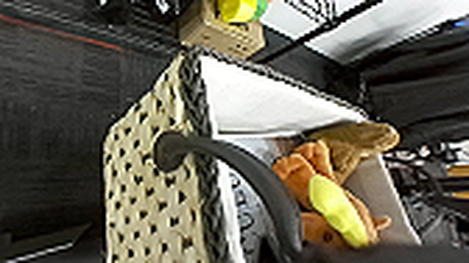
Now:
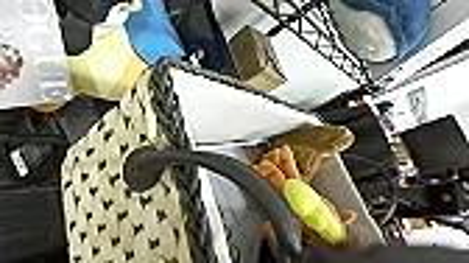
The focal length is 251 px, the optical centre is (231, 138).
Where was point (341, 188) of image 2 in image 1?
[380, 191]
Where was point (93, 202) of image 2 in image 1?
[127, 177]
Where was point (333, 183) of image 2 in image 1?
[371, 184]
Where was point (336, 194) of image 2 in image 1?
[373, 196]
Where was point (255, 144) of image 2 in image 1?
[289, 135]
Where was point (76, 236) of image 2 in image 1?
[113, 204]
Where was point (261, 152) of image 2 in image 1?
[294, 144]
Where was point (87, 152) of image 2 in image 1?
[125, 131]
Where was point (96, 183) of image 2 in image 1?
[130, 159]
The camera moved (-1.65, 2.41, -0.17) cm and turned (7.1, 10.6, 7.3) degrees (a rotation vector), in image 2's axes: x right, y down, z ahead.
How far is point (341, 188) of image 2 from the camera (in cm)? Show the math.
Match in image 1: (380, 191)
Lens distortion: small
Corrected for the turn = (380, 191) rotated by (-7.1, -10.6, -7.3) degrees = (333, 203)
Shift in y = 203 - 188 = 15 px
Pixels from centre = 203 - 138 = 65 px
Depth = (focal length × move down - pixels from centre × move ahead) / shift = (251 × 2.41 - 65 × (-0.17)) / 15 = (604.91 - (-11.05)) / 15 = 615.96 / 15 = 41.1 cm
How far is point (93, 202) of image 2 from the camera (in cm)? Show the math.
Match in image 1: (127, 177)
Lens distortion: small
Corrected for the turn = (127, 177) rotated by (-7.1, -10.6, -7.3) degrees = (72, 234)
Shift in y = 234 - 202 = 32 px
Pixels from centre = 234 - 138 = 96 px
Depth = (focal length × move down - pixels from centre × move ahead) / shift = (251 × 2.41 - 96 × (-0.17)) / 32 = (604.91 - (-16.32)) / 32 = 621.23 / 32 = 19.4 cm
